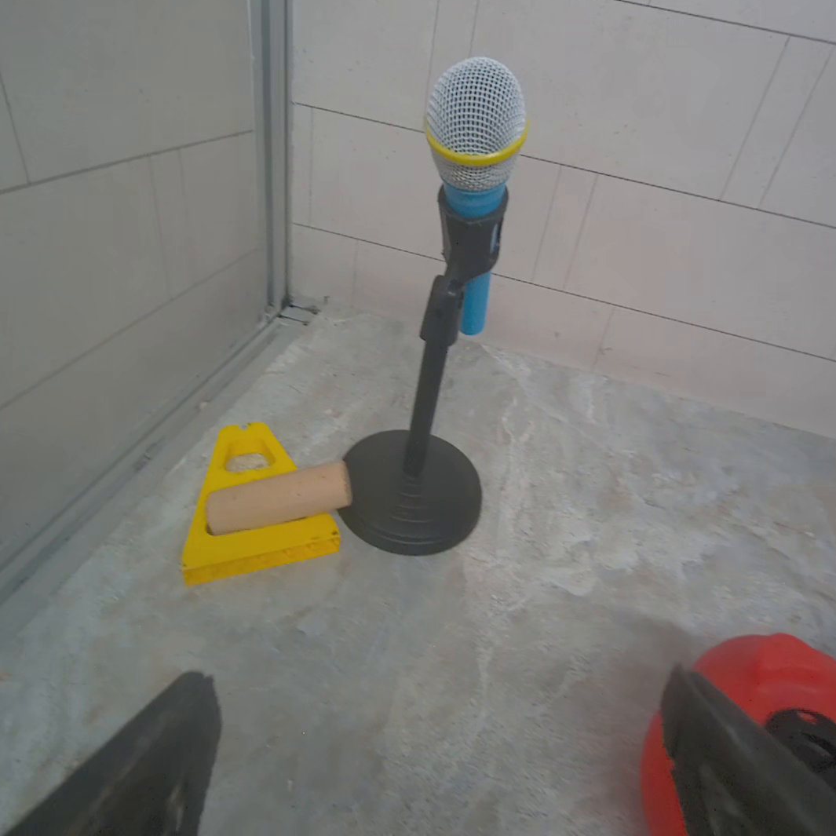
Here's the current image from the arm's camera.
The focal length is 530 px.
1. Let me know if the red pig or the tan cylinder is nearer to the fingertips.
the red pig
